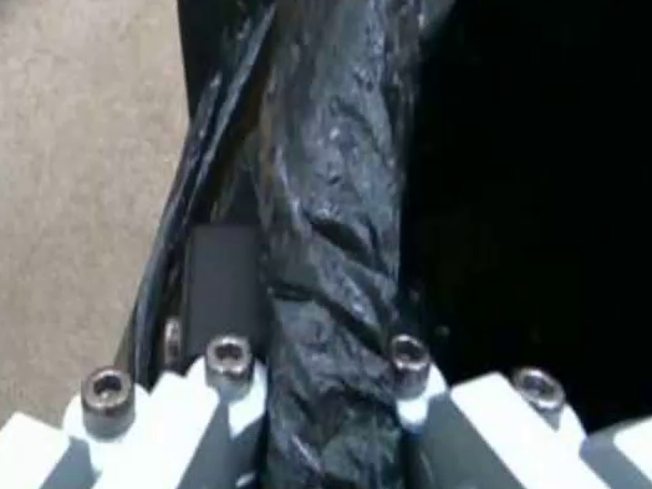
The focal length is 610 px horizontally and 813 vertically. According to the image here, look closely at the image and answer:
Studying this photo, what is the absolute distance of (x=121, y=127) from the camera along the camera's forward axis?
0.565 meters

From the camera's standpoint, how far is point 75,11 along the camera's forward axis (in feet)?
1.984

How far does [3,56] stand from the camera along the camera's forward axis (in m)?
0.549

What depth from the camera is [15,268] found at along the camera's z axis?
1.539ft

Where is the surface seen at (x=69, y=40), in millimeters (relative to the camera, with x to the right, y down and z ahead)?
(-263, -158, 586)

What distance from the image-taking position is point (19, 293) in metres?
0.462

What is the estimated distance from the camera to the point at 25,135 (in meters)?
0.522

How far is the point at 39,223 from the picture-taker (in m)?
0.492

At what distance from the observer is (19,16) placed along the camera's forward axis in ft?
1.886

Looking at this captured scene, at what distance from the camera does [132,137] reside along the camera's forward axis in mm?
565

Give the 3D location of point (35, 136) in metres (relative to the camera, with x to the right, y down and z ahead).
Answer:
(-0.268, -0.075, 0.526)
